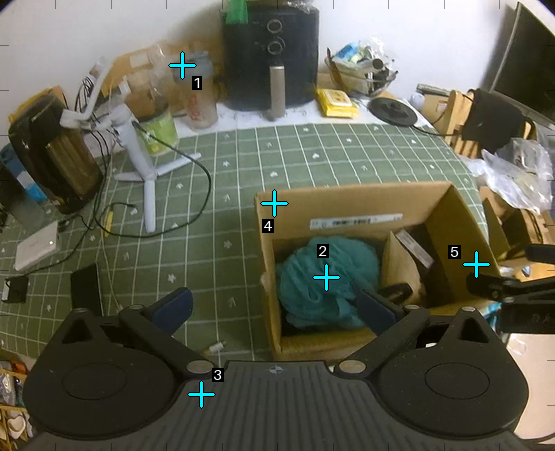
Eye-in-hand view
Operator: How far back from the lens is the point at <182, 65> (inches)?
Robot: 17.4 inches
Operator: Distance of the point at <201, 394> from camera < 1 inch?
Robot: nope
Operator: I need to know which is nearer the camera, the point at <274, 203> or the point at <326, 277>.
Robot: the point at <326, 277>
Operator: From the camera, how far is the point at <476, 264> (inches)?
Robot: 9.6 inches
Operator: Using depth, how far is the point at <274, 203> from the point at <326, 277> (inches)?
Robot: 3.8 inches
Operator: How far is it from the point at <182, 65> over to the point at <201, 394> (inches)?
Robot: 22.9 inches
